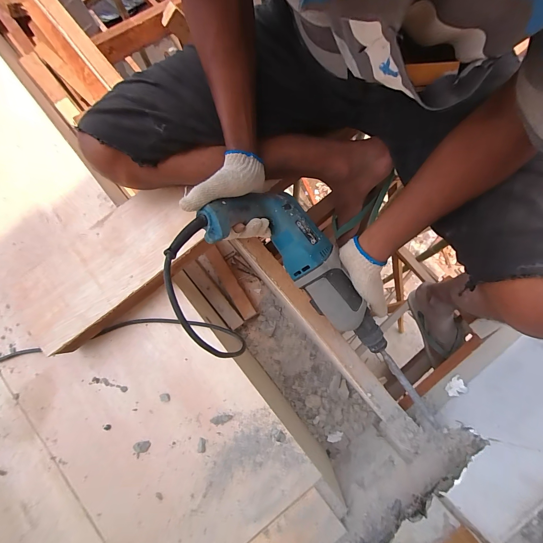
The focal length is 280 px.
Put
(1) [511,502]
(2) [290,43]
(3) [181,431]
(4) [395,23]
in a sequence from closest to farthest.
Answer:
(4) [395,23] → (1) [511,502] → (2) [290,43] → (3) [181,431]

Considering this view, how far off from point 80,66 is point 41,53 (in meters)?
0.246

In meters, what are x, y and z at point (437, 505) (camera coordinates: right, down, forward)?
(0.227, 0.320, 0.385)

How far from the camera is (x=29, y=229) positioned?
587 millimetres

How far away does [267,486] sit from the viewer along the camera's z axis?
0.484 meters

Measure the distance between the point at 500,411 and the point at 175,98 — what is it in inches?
27.39

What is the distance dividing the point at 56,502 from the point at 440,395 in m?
0.731

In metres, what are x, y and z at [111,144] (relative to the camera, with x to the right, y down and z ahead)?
(-0.228, -0.180, 0.401)

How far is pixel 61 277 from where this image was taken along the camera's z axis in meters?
0.485

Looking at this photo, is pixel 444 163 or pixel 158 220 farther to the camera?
pixel 158 220

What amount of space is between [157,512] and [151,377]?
22.2 centimetres

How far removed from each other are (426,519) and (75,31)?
1.169 m

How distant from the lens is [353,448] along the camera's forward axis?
25.39 inches

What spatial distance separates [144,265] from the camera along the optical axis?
0.496m

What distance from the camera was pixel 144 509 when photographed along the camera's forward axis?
0.484 metres

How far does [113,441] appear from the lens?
1.648ft

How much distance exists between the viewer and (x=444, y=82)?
0.235 m

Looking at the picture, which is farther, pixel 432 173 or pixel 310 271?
pixel 310 271

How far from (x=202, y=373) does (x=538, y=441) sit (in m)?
0.500

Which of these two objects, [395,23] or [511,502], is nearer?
[395,23]

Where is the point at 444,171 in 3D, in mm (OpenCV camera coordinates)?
(224, -129, 365)

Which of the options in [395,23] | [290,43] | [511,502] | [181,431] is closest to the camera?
[395,23]

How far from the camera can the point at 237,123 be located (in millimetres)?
416
